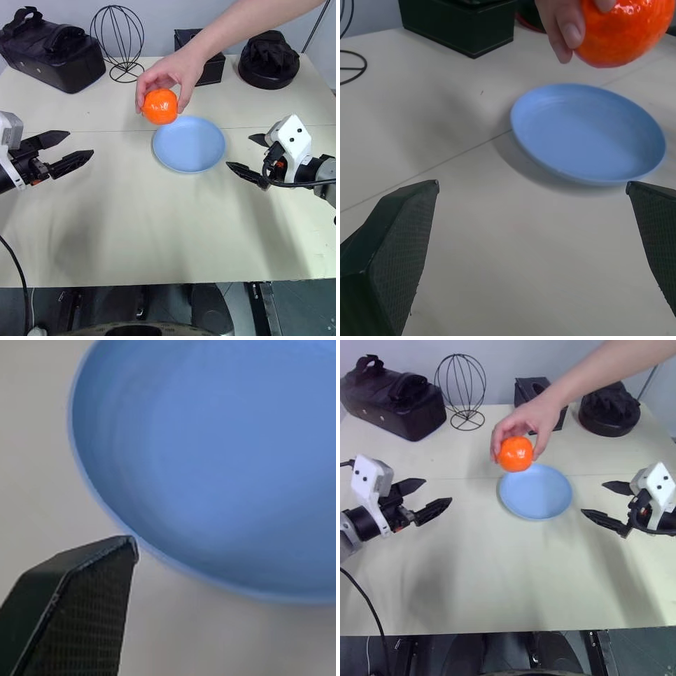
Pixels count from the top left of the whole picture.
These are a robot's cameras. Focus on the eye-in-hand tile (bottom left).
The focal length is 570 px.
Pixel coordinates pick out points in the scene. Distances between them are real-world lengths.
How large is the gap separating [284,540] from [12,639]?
18.0 centimetres

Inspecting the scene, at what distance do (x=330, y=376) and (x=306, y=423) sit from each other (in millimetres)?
36

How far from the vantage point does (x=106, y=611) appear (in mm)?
88

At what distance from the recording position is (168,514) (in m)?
0.243

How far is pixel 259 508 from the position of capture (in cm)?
24.8

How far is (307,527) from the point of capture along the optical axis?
0.793 ft

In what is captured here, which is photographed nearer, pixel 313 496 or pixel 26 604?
pixel 26 604

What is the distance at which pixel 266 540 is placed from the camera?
9.29 inches

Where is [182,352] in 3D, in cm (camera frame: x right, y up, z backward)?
(0.8, 8.1, -30.1)

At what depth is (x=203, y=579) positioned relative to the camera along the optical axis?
0.672 ft

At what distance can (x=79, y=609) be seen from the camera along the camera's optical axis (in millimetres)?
78

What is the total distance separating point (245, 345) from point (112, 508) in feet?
0.430

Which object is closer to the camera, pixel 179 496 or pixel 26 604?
pixel 26 604

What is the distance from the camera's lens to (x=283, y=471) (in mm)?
263

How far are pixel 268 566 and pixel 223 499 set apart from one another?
0.040m

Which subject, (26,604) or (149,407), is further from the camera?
(149,407)

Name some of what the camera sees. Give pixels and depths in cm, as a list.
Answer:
- plate [287, 431]: 27.9 cm

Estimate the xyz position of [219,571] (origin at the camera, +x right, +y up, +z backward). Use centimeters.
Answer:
(2.0, -2.5, -22.3)
